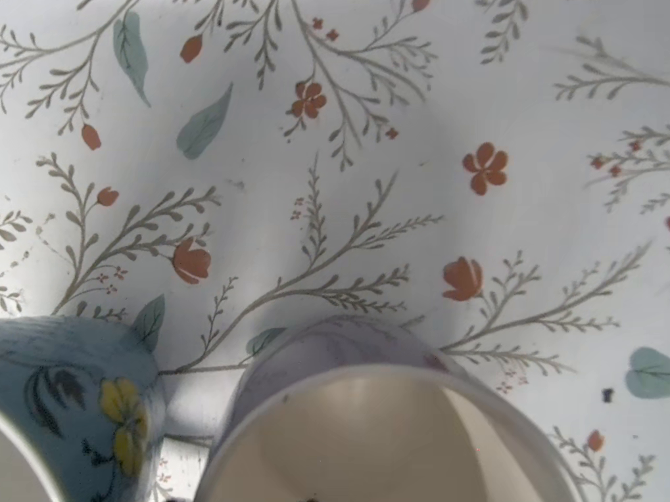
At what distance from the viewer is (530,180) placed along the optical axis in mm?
185

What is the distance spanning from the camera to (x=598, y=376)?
0.625 ft

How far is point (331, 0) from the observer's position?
0.569 feet

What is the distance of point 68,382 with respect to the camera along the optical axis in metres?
0.09

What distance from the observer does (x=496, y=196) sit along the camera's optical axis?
183 millimetres

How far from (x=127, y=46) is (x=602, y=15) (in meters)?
0.17

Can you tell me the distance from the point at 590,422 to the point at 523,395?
1.04 inches

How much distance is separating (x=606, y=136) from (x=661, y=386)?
0.295 ft

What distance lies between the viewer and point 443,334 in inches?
7.22

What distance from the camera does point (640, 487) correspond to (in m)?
0.19

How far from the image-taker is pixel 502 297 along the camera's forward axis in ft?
0.61

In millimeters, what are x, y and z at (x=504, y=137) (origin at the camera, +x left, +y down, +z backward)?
(-60, -39, -183)

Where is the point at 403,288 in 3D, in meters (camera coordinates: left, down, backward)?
(-0.024, 0.014, -0.181)

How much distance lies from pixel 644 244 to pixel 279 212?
0.13 m

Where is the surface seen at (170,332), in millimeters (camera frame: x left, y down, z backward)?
(68, 32, -171)

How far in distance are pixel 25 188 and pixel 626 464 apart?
0.26 meters

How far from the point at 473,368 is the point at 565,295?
0.04 metres

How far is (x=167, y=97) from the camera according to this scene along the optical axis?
0.17 metres
